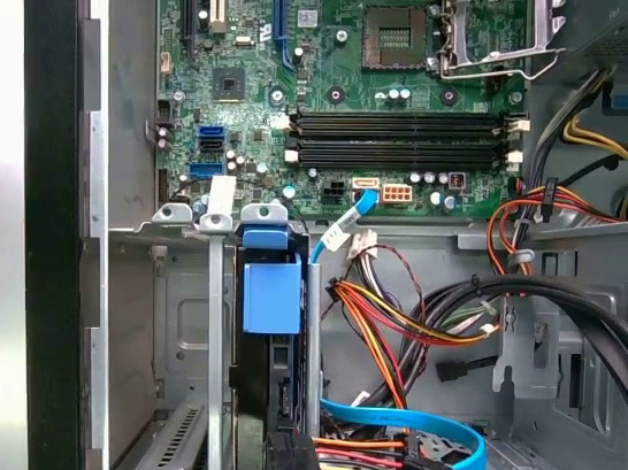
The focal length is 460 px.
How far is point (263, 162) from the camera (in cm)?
30.1
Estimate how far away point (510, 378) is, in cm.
26.5
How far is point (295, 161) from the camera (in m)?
0.28
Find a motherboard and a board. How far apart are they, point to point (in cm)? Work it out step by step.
Motherboard: pixel (320, 100), depth ≈ 30.1 cm
Board: pixel (253, 118), depth ≈ 30.3 cm
Gap across the image ≈ 4.6 cm
Depth gap = 30.3 - 30.1 = 0.2 cm
Distance = √(gap across the image² + depth gap²) = √(4.6² + 0.2²) = 4.6 cm
